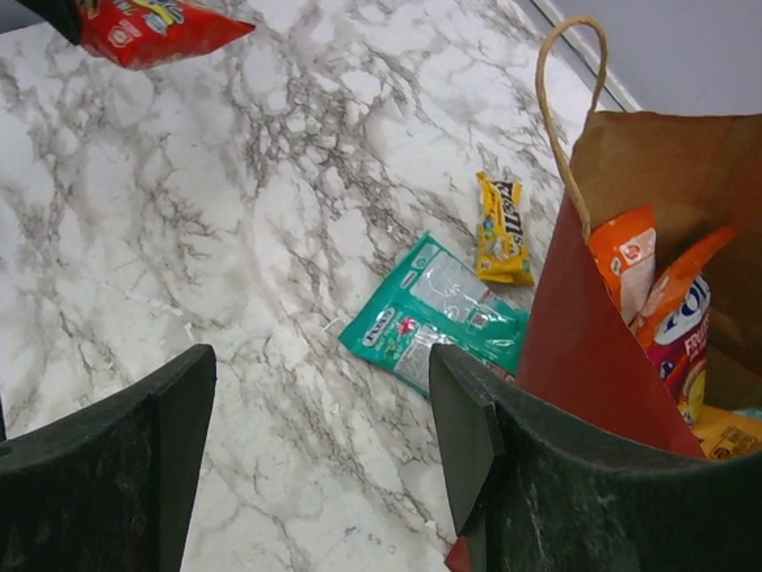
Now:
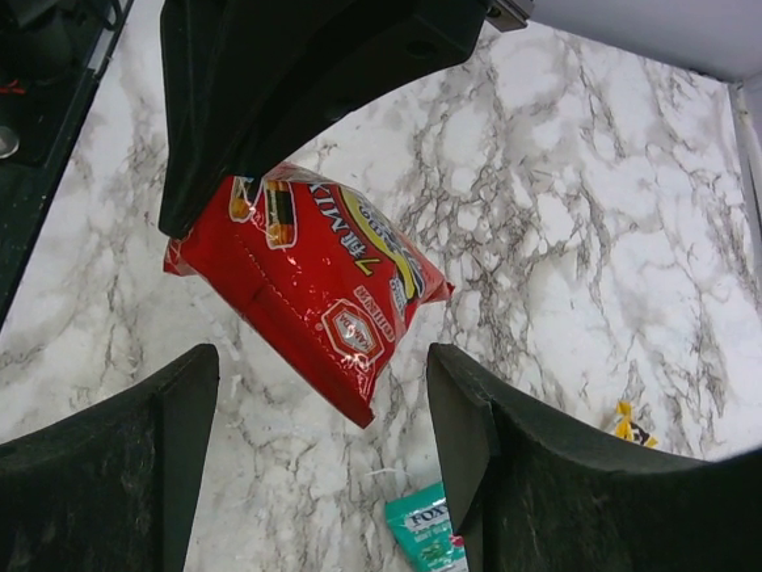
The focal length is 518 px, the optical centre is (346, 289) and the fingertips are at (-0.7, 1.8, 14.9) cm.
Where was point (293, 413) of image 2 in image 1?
[242, 324]
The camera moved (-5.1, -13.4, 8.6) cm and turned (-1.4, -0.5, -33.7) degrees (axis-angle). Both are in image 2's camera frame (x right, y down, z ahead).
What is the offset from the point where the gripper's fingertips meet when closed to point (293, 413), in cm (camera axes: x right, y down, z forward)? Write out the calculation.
Match in image 1: (242, 324)
Lens distortion: small
With the camera's turn undone = (242, 324) rotated by (1.4, 0.5, 33.7) degrees = (248, 250)
Shift in y = 250 − 413 = -163 px
Pixels from centre = 250 − 289 = -39 px
Depth = (focal length × move down − pixels from centre × move ahead) / shift = (518 × (-13.4) − (-39) × 8.6) / (-163) = (-6941.2 − (-335.4)) / (-163) = -6605.8 / (-163) = 40.5 cm
Right of the camera = (x − centre x) × depth / focal length = (293 − 346) × 40.5 / 518 = -4.1 cm
Down from the camera = (y − centre y) × depth / focal length = (413 − 289) × 40.5 / 518 = 9.7 cm
From the fingertips = (right, down, depth) − fingertips = (-4.1, 9.7, 40.5) − (-0.7, 1.8, 14.9) = (-3.4, 7.9, 25.6) cm
Between the fingers? no
